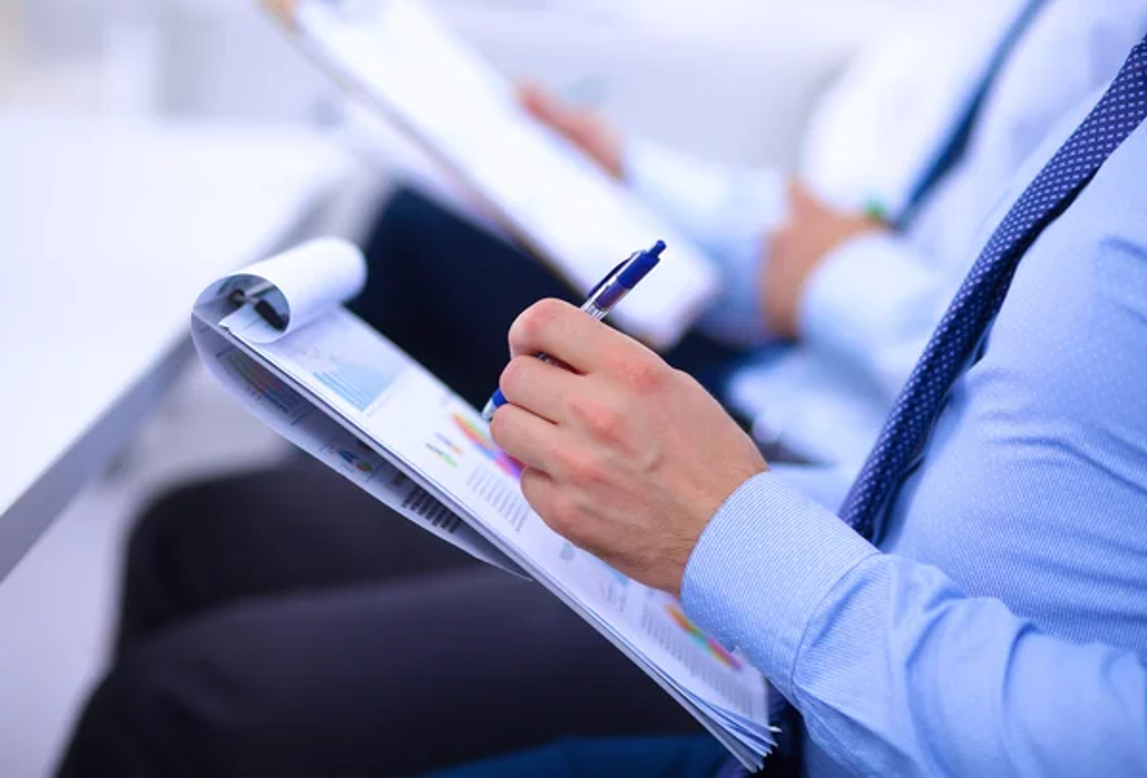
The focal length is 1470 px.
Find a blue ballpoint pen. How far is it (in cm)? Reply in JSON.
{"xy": [601, 301], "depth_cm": 71.0}
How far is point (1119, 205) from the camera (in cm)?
67.8
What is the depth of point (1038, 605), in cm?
68.4
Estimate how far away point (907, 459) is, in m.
0.753
